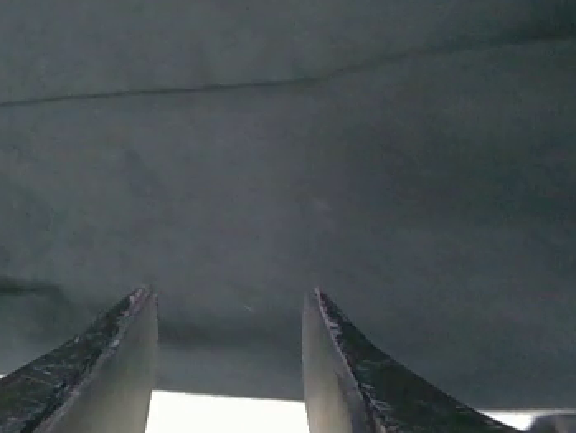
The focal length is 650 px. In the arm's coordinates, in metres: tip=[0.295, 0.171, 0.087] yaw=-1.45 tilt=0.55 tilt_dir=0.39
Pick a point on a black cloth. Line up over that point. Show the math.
Black cloth: pixel (429, 78)
Spot straight below the gripper: (273, 206)
Error right in the image: about 0.047 m
Error up in the image: about 0.043 m
Image right, in the arm's axes = (cos(yaw), sin(yaw)) = (cos(-1.45), sin(-1.45)) = (0.121, -0.993)
Image up, in the arm's axes = (-sin(yaw), cos(yaw)) = (0.993, 0.121)
Move = error right * image right + error up * image up = 0.047 * (0.121, -0.993) + 0.043 * (0.993, 0.121) = (0.048, -0.041) m
Goal = tip + move = (0.295, 0.171) + (0.048, -0.041) = (0.343, 0.130) m
Distance to move = sqrt(0.048^2 + (-0.041)^2) = 0.063 m
Lined up to begin with (within 0.02 m)? 0.063 >= 0.02, so no
